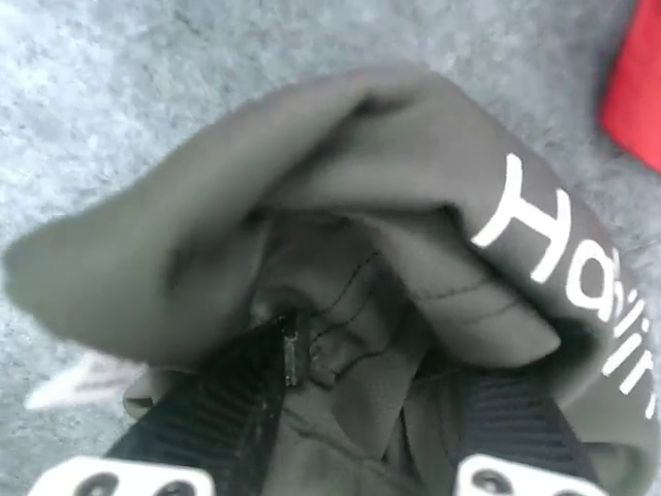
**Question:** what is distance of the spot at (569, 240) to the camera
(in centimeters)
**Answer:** 8.8 centimeters

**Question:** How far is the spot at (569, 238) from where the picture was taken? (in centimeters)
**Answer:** 8.8 centimeters

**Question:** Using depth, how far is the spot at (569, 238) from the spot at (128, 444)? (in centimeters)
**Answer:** 8.6 centimeters

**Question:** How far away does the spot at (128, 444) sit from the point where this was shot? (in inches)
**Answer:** 3.1 inches

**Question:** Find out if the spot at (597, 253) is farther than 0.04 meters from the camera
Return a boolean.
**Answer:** True

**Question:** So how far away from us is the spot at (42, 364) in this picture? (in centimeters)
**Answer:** 14.2 centimeters

